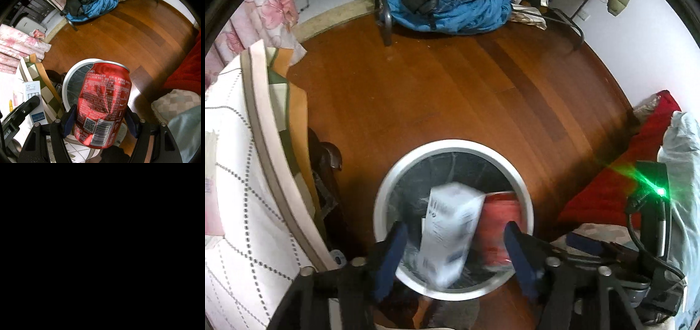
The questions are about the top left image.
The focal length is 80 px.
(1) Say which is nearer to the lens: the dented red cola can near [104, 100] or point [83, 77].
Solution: the dented red cola can near [104, 100]
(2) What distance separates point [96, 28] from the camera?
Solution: 578 mm
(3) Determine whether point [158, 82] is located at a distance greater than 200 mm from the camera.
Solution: yep
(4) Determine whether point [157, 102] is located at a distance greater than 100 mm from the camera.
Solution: yep
